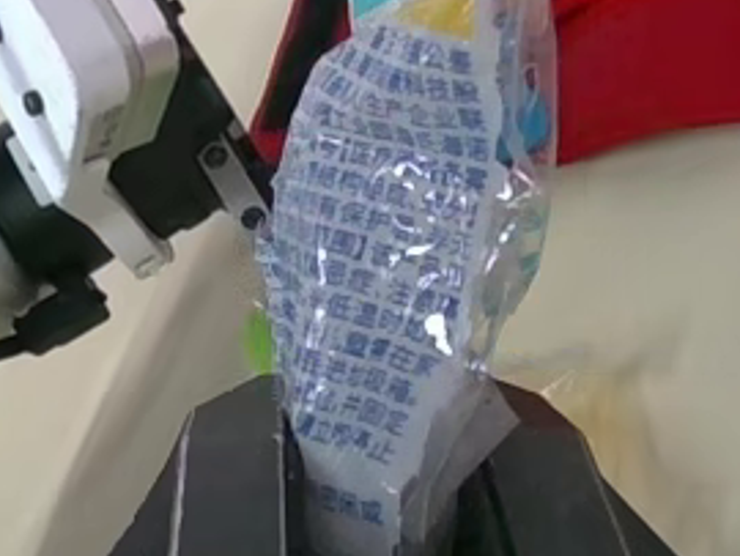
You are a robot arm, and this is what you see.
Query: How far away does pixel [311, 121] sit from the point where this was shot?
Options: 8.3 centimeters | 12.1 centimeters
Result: 8.3 centimeters
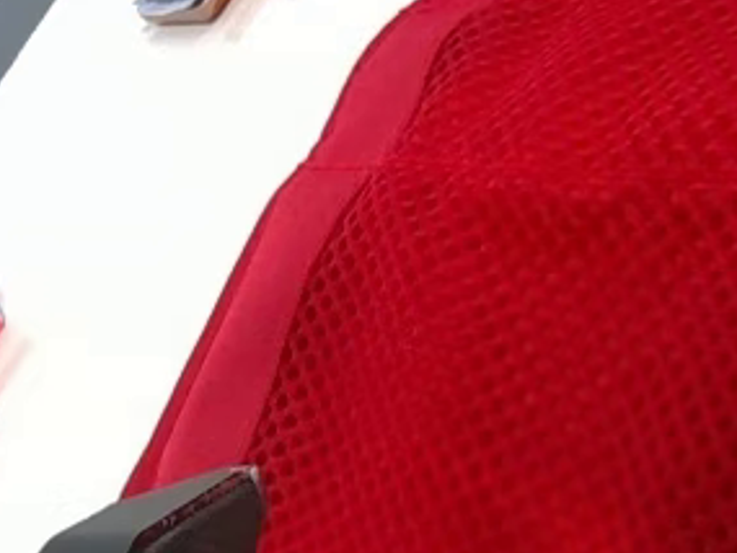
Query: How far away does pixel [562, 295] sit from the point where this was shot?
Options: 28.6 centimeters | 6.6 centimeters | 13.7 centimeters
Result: 13.7 centimeters
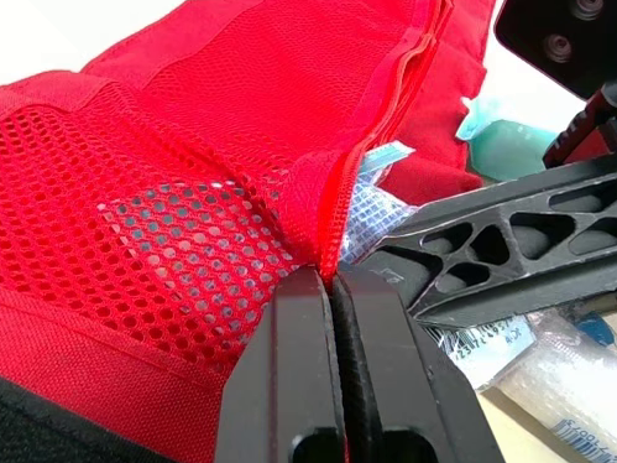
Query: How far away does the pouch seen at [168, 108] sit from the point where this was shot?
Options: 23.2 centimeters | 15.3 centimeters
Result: 15.3 centimeters
